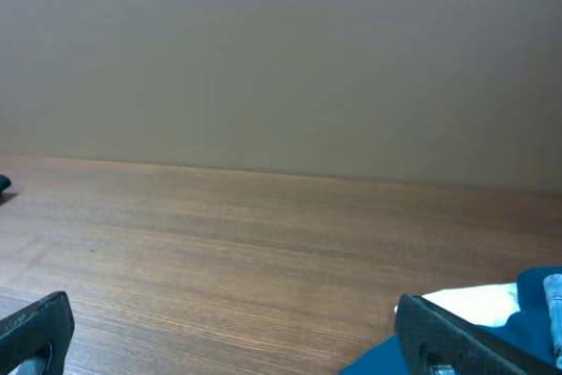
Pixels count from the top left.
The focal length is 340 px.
Which side of the navy cloth at pixel (x=526, y=332) would you tap to send it away from the middle of the picture, right or left?
left

Should a hand pushing the denim at pixel (x=560, y=284) toward the gripper rest on its left side, camera's view?
no

